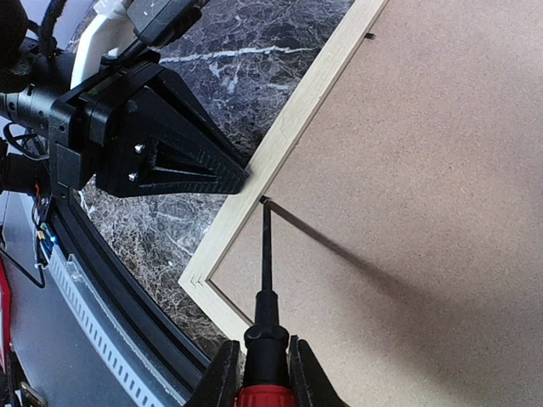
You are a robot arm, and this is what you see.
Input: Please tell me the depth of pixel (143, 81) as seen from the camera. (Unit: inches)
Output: Approximately 5.3 in
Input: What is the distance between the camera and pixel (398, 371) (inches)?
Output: Approximately 5.2 in
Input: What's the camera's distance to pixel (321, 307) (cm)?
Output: Approximately 15.6 cm
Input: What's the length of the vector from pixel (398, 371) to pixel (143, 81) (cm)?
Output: Approximately 20.9 cm
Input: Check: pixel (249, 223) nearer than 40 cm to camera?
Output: Yes
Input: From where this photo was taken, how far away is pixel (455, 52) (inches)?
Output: Approximately 5.1 in
